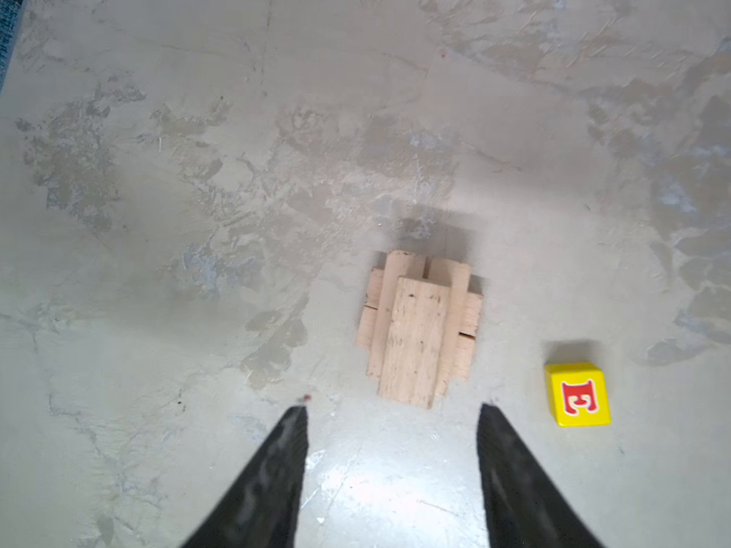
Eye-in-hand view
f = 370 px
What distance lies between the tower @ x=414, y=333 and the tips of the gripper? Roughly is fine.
4 inches.
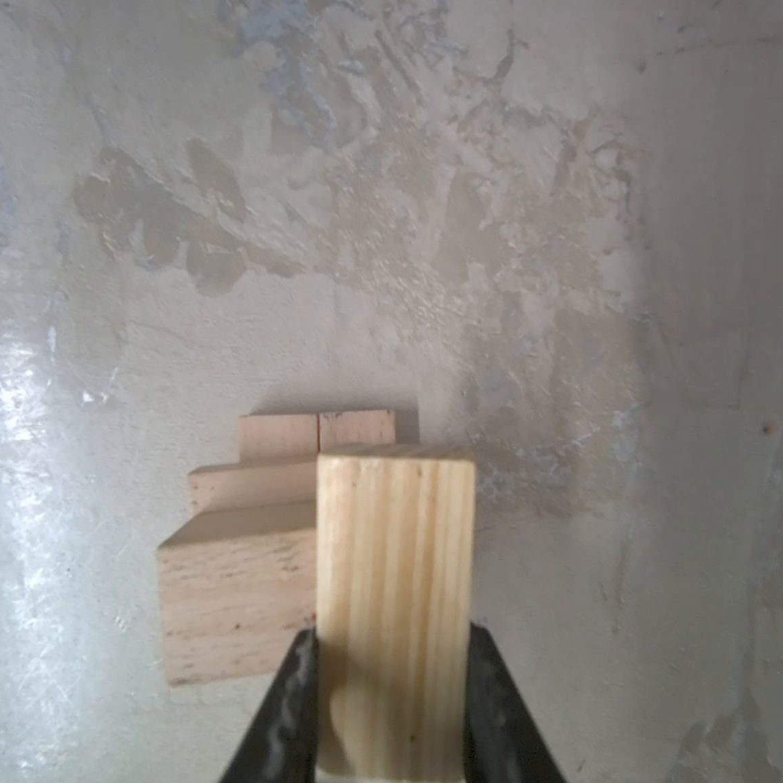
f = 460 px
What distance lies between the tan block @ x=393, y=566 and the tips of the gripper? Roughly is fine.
1 inch.
